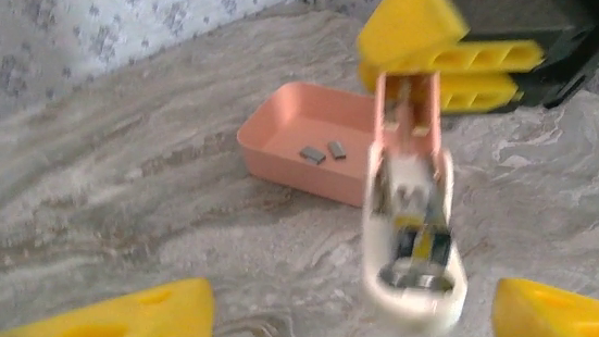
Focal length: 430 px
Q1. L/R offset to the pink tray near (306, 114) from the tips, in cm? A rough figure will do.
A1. left by 5

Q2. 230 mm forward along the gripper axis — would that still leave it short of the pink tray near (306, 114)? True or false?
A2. True

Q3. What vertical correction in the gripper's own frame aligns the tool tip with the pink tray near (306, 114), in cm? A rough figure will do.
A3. down by 12

